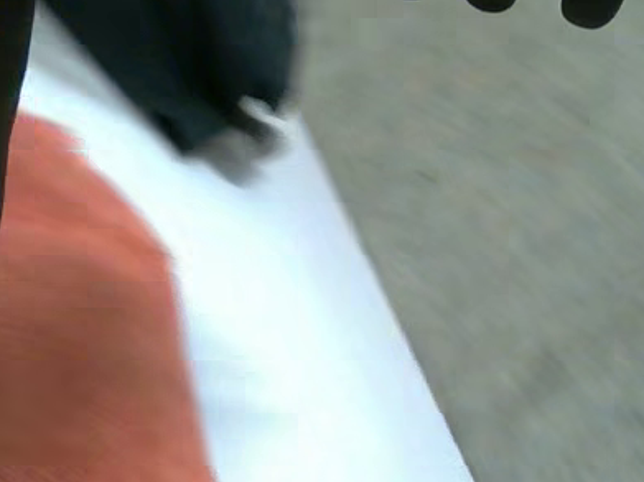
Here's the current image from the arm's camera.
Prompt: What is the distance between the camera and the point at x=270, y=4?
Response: Roughly 0.452 meters

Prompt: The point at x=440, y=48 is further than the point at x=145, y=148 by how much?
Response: Roughly 0.350 meters

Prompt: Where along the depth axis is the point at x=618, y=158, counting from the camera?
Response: Roughly 0.617 meters

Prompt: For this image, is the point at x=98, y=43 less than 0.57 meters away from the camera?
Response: Yes

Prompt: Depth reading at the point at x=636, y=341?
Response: Roughly 0.568 meters

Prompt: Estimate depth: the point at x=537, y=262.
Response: Roughly 0.629 meters

